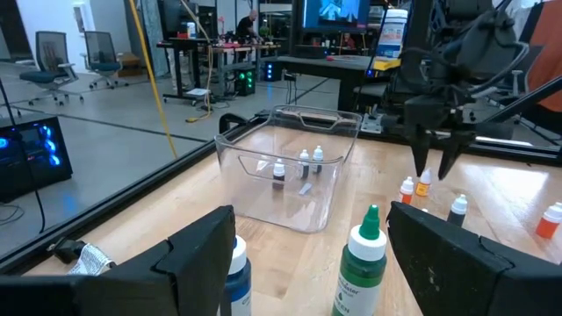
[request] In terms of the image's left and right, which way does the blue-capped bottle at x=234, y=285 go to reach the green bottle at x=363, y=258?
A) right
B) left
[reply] A
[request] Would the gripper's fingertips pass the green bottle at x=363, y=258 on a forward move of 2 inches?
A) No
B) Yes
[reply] A
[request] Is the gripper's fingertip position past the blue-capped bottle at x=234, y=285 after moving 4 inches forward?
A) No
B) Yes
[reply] B
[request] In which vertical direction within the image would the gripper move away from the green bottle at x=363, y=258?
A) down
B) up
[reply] B
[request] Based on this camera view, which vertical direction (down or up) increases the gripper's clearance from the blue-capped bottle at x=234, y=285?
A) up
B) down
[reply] A
